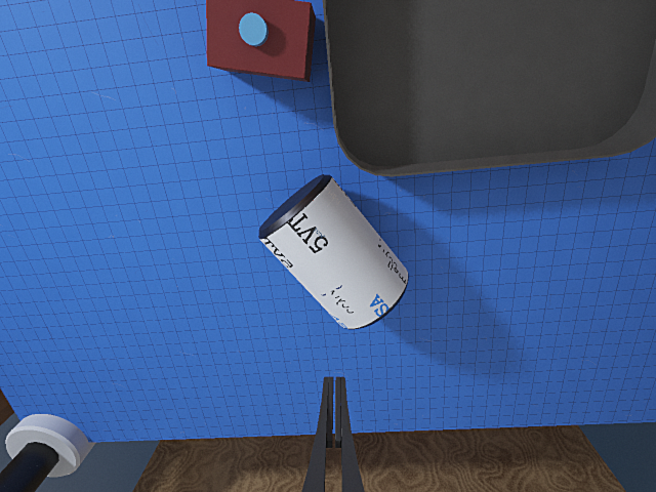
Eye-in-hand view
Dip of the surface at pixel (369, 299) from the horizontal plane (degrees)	11 degrees
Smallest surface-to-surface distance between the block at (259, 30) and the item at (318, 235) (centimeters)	6.7 cm
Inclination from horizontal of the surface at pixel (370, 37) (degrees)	0 degrees
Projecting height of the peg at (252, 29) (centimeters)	0.6 cm
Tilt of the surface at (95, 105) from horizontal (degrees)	0 degrees
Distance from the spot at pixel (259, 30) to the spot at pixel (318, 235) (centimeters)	13.5 cm
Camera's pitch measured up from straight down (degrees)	23 degrees
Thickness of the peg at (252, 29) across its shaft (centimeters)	1.7 cm
